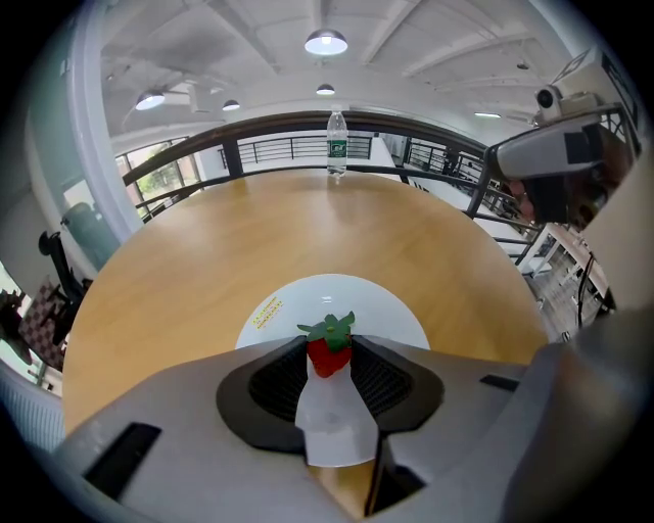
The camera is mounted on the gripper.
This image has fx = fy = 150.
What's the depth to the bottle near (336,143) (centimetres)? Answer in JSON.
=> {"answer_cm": 40.4}
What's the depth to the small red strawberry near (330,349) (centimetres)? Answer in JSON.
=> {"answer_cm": 9.4}
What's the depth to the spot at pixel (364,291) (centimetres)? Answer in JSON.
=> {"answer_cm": 14.1}
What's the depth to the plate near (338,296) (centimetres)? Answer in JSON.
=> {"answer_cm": 13.9}
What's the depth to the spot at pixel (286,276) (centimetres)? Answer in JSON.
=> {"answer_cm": 17.0}
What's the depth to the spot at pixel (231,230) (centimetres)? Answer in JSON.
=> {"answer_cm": 24.9}
